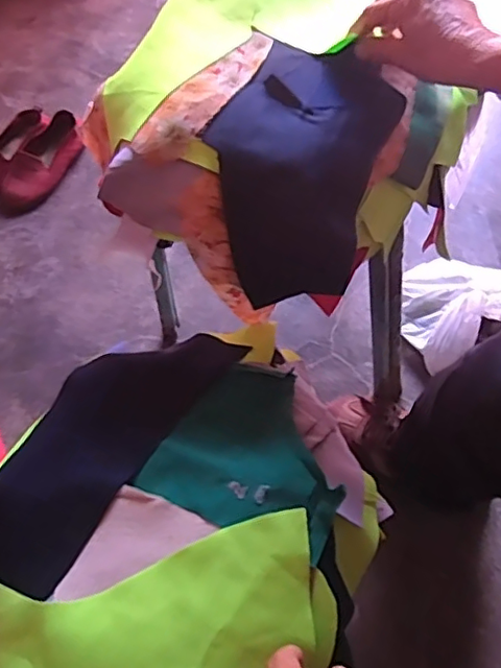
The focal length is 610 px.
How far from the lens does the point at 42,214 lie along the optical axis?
3.524 feet

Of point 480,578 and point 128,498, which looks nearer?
point 128,498

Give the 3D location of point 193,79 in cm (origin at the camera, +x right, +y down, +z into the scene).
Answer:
(-4.9, -22.1, 52.1)

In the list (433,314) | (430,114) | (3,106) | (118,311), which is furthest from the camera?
(3,106)

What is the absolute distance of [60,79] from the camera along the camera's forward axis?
4.053 feet

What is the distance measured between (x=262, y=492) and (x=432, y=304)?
490 millimetres

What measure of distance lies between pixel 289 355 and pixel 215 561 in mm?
234

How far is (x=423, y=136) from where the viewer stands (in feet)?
1.705

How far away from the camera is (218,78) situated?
519 mm

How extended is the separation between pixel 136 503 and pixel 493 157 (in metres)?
0.843

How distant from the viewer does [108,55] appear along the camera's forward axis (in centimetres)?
128.4

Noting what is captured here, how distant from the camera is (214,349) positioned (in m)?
0.584

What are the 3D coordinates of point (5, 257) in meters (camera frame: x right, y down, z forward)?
(-0.413, -0.130, 1.028)

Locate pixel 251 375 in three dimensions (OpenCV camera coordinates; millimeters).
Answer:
(0, 37, 559)

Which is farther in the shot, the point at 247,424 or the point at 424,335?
the point at 424,335

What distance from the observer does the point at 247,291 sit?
547 mm

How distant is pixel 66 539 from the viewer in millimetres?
486

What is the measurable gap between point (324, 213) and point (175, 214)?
0.125m

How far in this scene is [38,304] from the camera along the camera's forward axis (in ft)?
3.192

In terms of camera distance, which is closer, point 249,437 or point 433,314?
point 249,437

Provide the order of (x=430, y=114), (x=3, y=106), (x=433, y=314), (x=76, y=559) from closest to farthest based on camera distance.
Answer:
(x=76, y=559) → (x=430, y=114) → (x=433, y=314) → (x=3, y=106)

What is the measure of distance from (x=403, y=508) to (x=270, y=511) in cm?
34.8

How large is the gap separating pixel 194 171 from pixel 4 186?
2.289 feet
